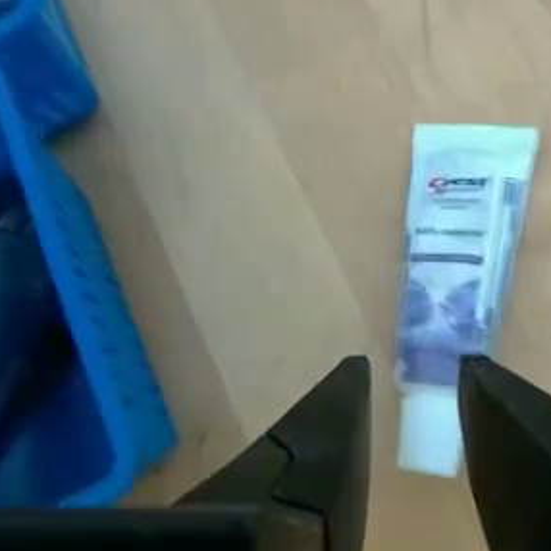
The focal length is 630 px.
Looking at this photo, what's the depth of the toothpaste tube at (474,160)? Approximately 0.180 m.
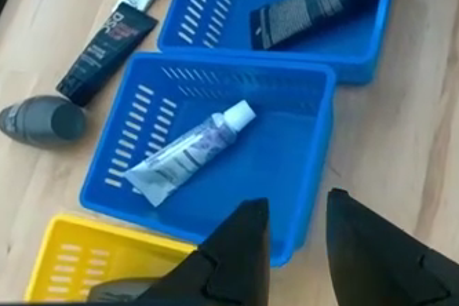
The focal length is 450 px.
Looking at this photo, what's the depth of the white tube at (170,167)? Approximately 0.312 m.
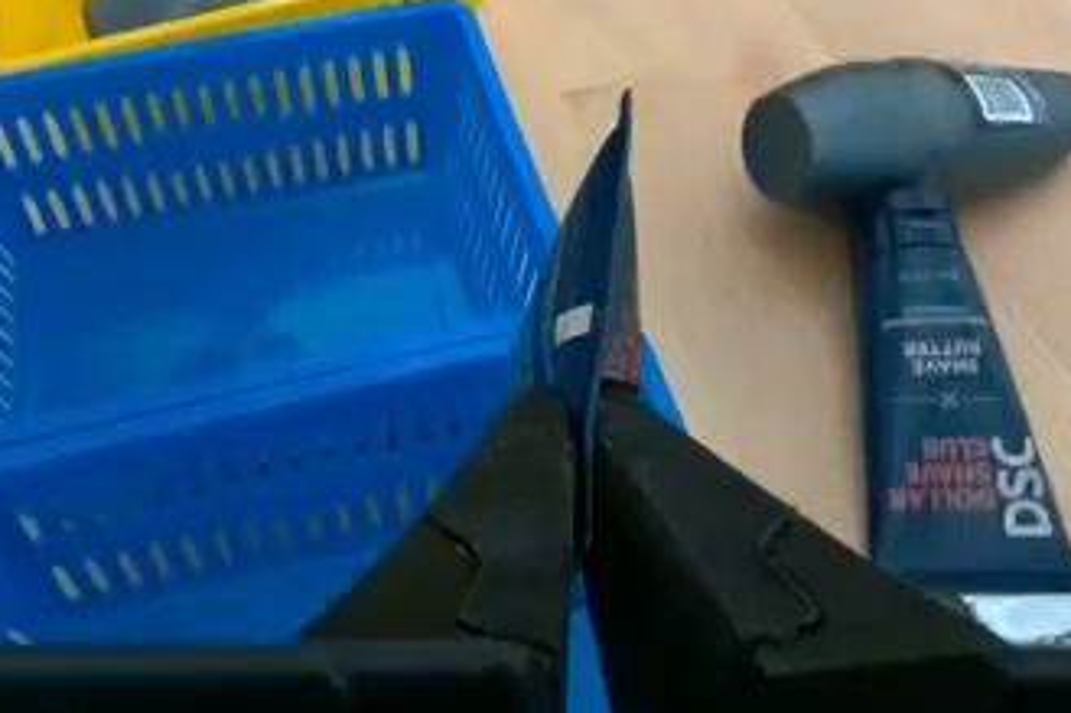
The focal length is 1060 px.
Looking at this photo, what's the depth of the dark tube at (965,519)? Approximately 0.239 m.
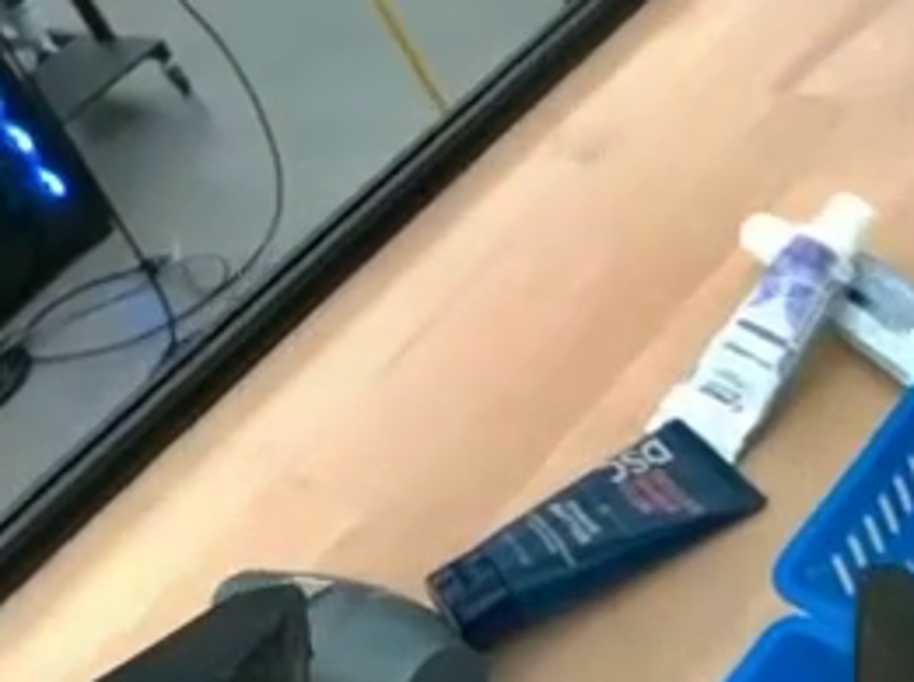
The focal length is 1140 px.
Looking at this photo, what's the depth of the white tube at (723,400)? Approximately 0.370 m.
